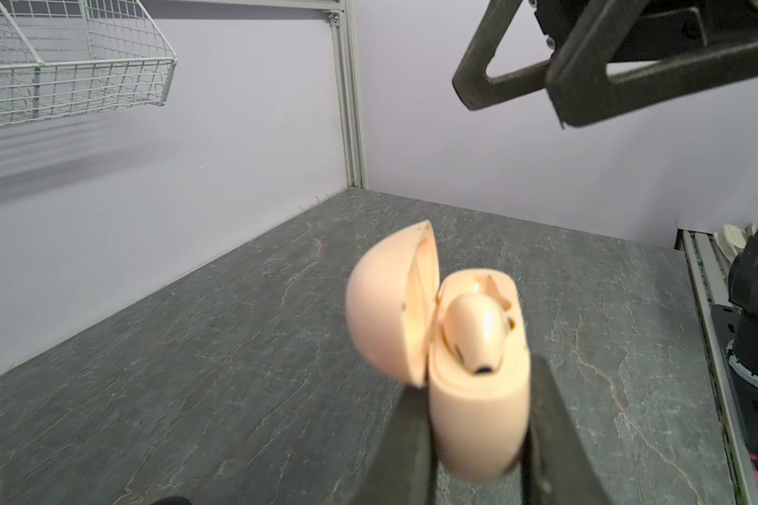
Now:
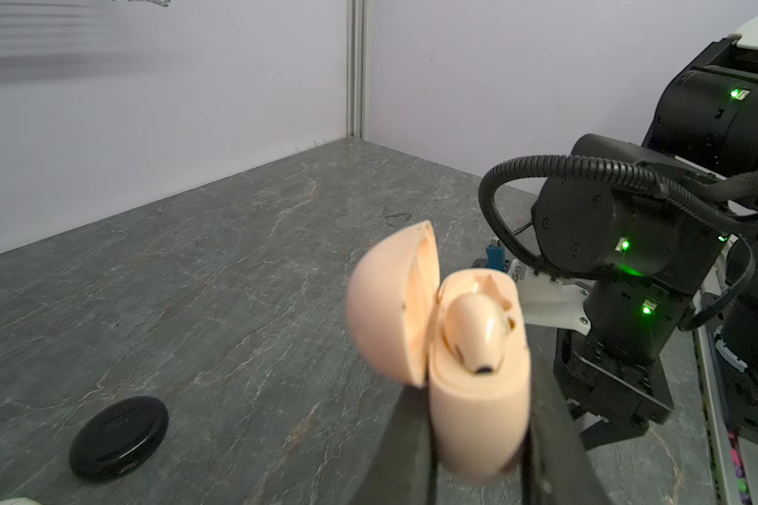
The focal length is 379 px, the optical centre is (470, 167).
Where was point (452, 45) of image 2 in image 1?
[439, 87]
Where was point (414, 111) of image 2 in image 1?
[410, 154]
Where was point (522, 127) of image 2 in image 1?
[516, 157]
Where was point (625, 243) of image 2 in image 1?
moved
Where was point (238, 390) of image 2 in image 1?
[261, 475]
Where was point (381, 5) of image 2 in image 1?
[367, 58]
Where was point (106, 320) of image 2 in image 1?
[129, 419]
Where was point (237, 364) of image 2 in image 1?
[258, 448]
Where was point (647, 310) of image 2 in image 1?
moved
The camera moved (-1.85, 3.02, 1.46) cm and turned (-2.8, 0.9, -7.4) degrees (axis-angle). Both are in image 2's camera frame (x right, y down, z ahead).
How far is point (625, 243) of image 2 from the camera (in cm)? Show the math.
Same point in image 1: it moved, so can't triangulate
Depth ≈ 19.0 cm
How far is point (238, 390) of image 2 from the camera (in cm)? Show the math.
Same point in image 1: (261, 475)
Lens distortion: small, but non-square pixels can throw off triangulation
Depth ≈ 30.7 cm
